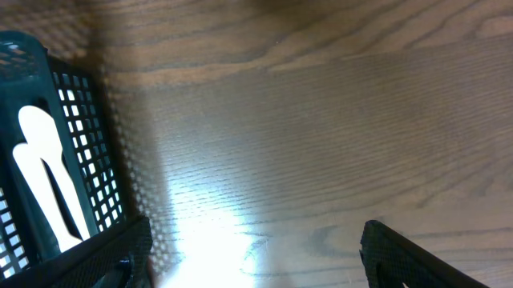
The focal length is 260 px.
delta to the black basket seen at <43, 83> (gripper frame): Left: 6 inches, up: 1 inch, forward: 4 inches
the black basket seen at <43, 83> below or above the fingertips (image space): Above
